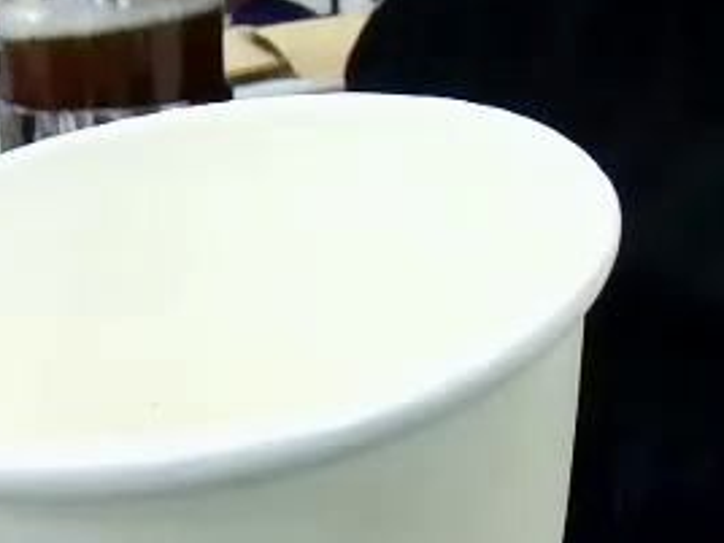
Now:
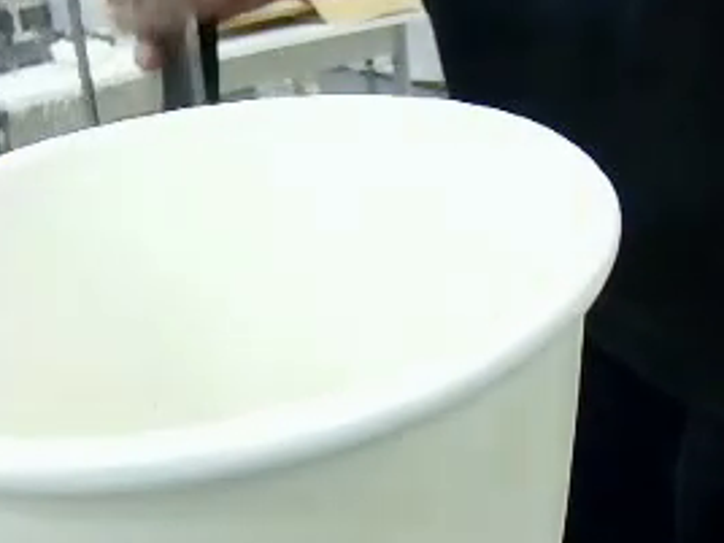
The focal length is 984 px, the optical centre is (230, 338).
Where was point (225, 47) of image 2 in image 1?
hidden
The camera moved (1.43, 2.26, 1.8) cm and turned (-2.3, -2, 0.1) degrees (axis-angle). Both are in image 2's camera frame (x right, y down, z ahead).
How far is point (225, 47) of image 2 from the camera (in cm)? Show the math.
In image 1: hidden, so can't triangulate
Estimated depth ~ 162.0 cm
